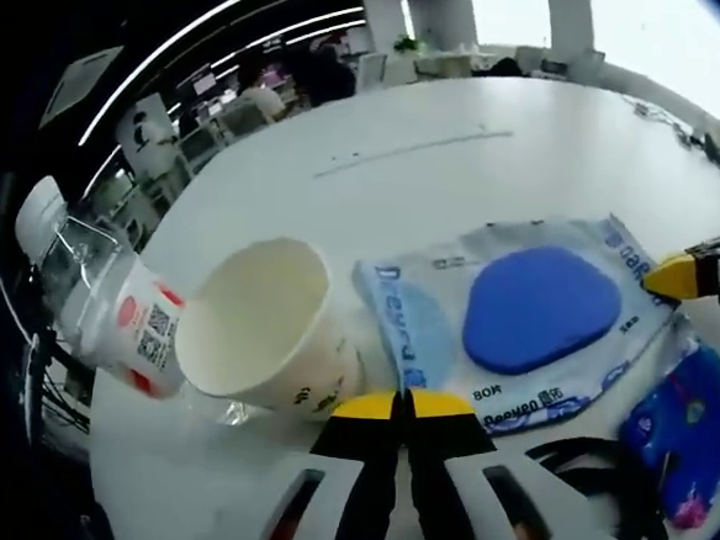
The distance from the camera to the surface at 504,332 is 12.0 cm.
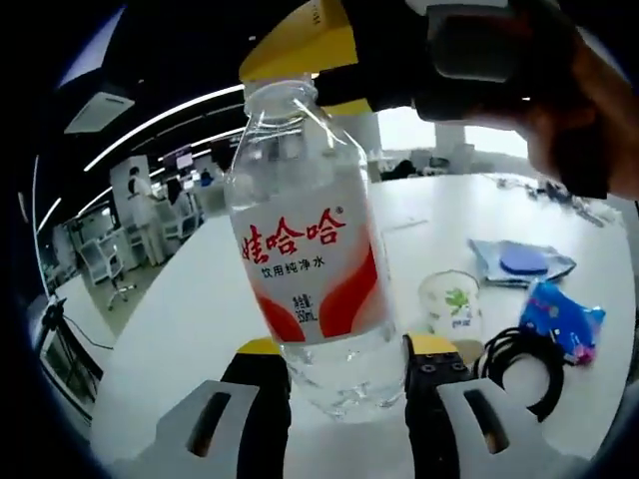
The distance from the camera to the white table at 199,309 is 29.0 cm.
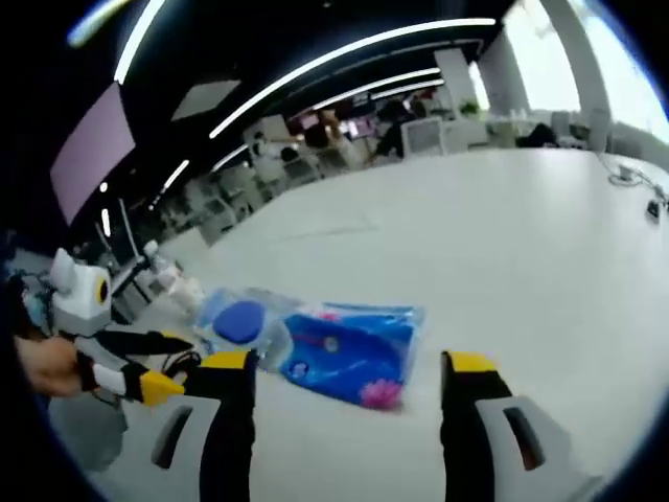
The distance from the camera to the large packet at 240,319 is 29.5 cm.
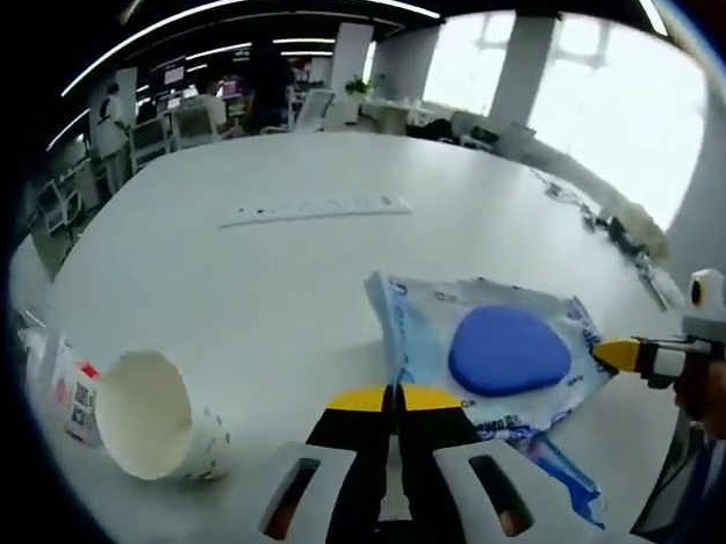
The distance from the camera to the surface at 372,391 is 9.7 cm.
